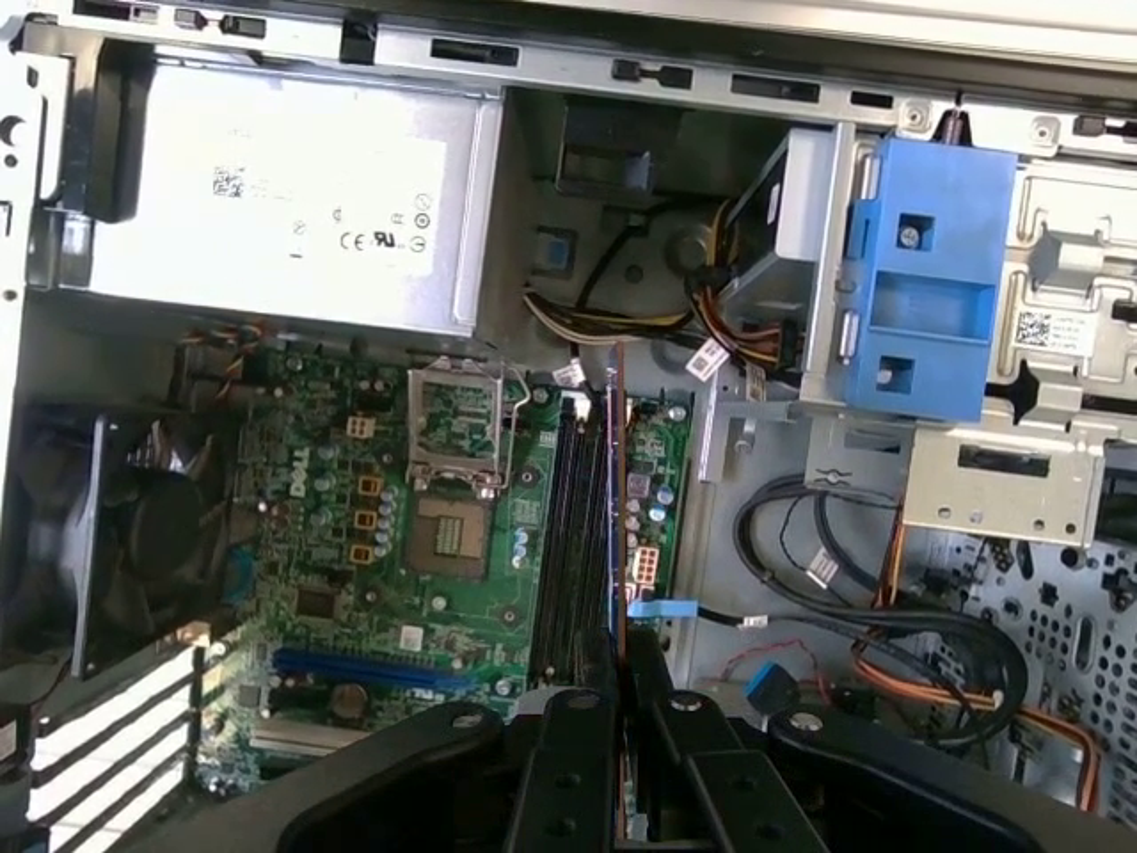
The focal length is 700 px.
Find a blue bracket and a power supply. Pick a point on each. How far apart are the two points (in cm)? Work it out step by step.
Blue bracket: pixel (924, 286), depth ≈ 21.4 cm
Power supply: pixel (267, 194), depth ≈ 22.6 cm
Difference in the image plane ≈ 20.9 cm
Depth difference = 22.6 − 21.4 = 1.2 cm
Straight-line distance = √(difference in the image plane² + depth difference²) = √(20.9² + 1.2²) = 20.9 cm
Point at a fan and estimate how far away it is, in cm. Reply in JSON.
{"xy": [107, 534], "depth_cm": 24.3}
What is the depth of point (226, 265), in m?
0.227
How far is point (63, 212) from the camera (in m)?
0.222
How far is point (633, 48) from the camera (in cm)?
21.0
